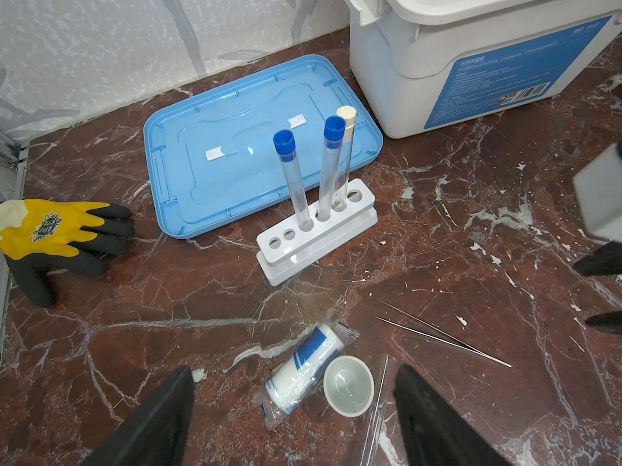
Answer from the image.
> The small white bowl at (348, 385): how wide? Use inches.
A grasp on the small white bowl at (348, 385) requires a jaw opening of about 1.8 in.
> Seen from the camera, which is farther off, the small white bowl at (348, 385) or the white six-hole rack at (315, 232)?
Of the pair the small white bowl at (348, 385) and the white six-hole rack at (315, 232), the one farther out is the white six-hole rack.
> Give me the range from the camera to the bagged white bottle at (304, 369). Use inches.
The camera is separated from the bagged white bottle at (304, 369) by 9.9 in.
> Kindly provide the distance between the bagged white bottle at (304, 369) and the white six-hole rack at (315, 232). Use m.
The bagged white bottle at (304, 369) and the white six-hole rack at (315, 232) are 0.130 m apart.
